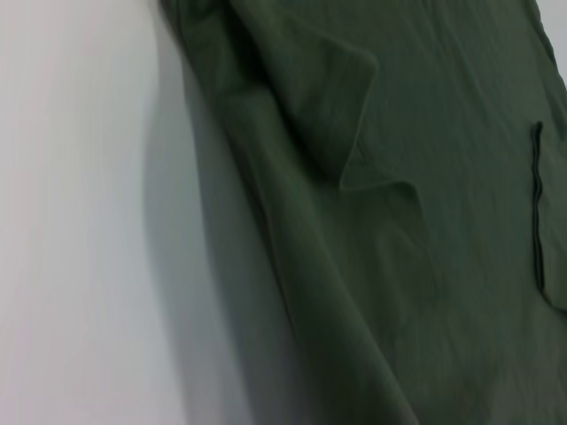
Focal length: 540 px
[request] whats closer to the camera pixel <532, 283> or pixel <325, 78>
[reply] pixel <325, 78>
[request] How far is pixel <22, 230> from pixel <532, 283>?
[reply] about 34.5 centimetres
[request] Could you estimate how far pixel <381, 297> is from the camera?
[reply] about 26.0 centimetres
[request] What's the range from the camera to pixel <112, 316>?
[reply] about 17.1 centimetres
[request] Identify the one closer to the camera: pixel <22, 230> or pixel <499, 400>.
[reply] pixel <22, 230>
